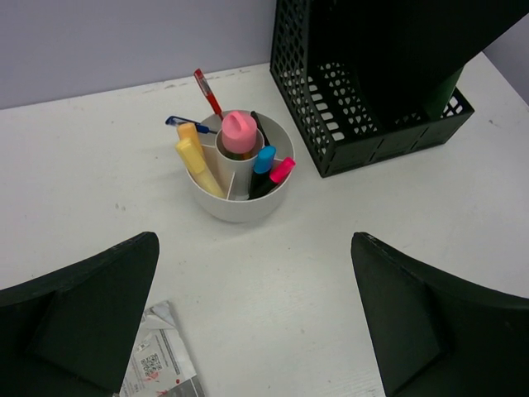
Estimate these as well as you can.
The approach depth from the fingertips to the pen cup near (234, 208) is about 17.6 cm.
